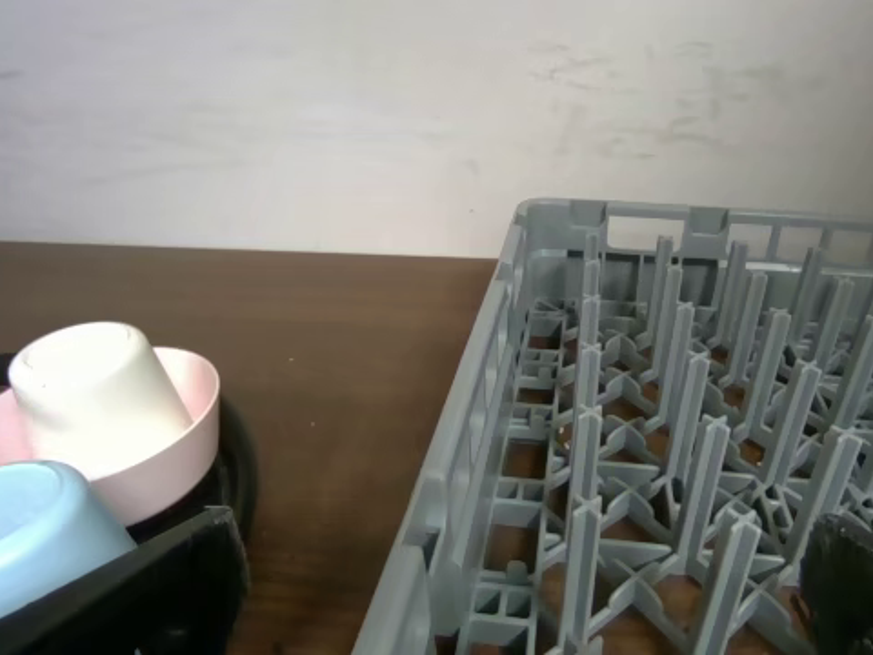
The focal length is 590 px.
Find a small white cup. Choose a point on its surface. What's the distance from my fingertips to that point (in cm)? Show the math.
Where the fingertips would meet: pixel (520, 542), depth ≈ 9.5 cm
Small white cup: pixel (104, 415), depth ≈ 29.6 cm
Forward = object depth - fingertip depth = 29.6 - 9.5 = 20.1 cm
Right of the fingertips ≈ -21.1 cm
Down from the fingertips ≈ 1.1 cm
Straight-line distance = √(forward² + right² + down²) = √(20.1² + (-21.1)² + 1.1²) = 29.2 cm
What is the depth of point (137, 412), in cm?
30.4
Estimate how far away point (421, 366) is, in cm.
44.8
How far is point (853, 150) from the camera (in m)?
0.552
